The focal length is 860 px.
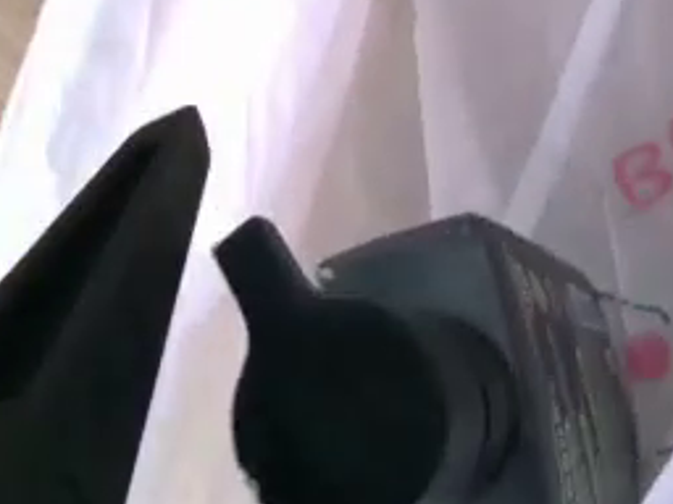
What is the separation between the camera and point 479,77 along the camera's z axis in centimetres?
21.7

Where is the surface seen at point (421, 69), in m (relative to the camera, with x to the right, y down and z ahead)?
(0.023, -0.048, 0.221)

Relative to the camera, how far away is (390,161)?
22.1 centimetres

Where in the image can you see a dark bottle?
(471, 402)

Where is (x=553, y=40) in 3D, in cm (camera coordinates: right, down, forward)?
(5.6, -5.4, 21.2)

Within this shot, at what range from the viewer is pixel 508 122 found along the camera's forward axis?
0.212 metres

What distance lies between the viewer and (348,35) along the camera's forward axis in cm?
22.5

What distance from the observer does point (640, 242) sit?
0.624 ft

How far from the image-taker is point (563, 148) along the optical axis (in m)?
0.204

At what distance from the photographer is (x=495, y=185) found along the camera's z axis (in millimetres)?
210

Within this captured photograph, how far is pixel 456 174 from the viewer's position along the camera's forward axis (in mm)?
215
